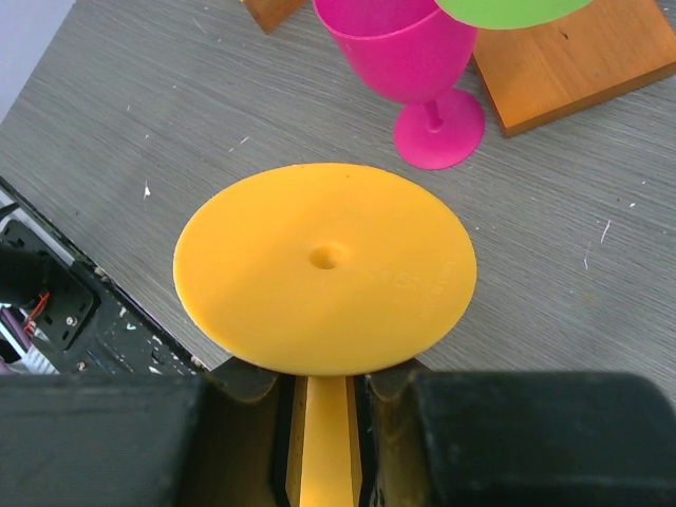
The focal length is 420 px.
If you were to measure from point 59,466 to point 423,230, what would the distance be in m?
0.10

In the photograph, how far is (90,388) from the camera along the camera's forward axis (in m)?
0.03

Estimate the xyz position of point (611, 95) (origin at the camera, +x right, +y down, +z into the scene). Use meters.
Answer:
(0.201, -0.118, 0.296)

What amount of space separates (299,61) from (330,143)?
0.10 meters

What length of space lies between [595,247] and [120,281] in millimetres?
439

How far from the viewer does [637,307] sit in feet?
0.89

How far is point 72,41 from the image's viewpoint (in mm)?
566

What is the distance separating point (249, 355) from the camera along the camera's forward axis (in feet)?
0.27

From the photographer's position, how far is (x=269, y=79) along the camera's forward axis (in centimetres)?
42.5

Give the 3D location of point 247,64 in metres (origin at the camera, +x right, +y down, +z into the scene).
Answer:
(-0.090, -0.206, 0.440)

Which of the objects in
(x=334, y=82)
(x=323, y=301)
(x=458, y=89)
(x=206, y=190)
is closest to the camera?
(x=323, y=301)

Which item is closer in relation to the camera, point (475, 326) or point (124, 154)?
point (475, 326)

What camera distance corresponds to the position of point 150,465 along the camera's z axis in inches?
1.19

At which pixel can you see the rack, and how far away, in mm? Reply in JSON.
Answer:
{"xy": [570, 63], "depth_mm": 300}

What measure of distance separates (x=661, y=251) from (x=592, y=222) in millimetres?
45

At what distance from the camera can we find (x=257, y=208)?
0.377 feet

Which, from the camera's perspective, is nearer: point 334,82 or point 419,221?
point 419,221

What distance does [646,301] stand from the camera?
0.27 m
